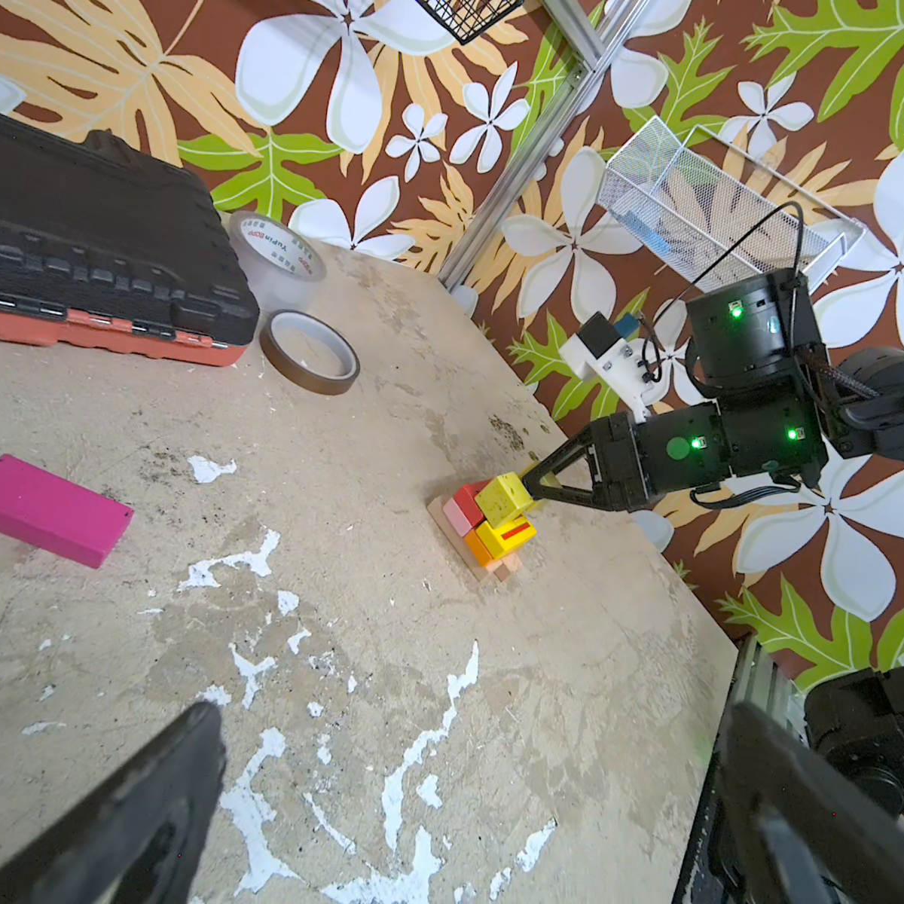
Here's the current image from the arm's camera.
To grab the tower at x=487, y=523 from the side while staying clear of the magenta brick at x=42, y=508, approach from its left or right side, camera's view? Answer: right
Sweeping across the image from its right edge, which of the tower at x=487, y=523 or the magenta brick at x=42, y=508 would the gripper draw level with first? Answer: the tower
